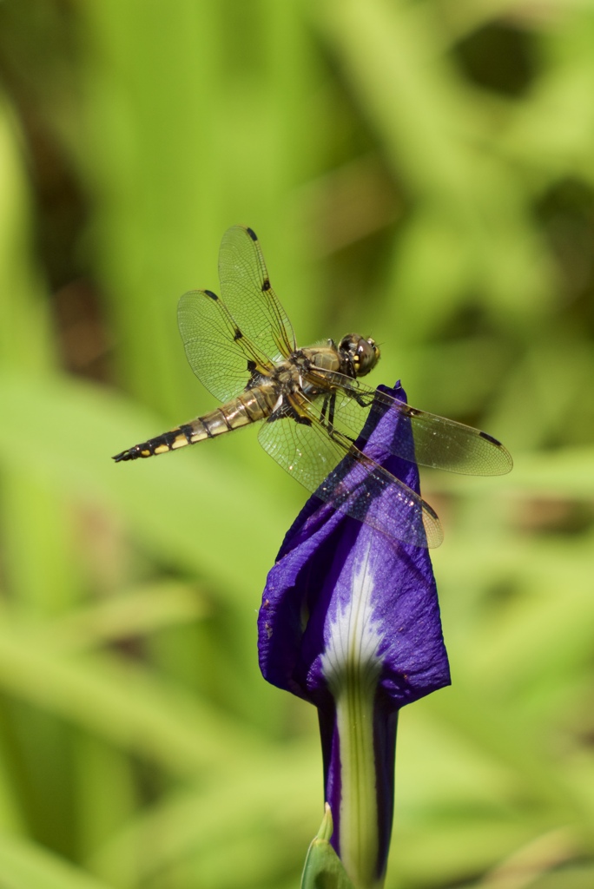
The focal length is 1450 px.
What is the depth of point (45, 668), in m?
0.256
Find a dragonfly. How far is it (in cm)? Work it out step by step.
Pixel: (310, 401)
Edges: (180, 302), (441, 529)
Size in pixels = √((441 − 180)² + (529 − 302)²) = 346 px
Actual size ≈ 5.4 cm
Distance from the camera = focal length × actual size ÷ size in pixels = 1450 × 5.4 ÷ 346 = 22.6 cm
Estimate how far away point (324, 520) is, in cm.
15.2
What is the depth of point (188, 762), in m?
0.280
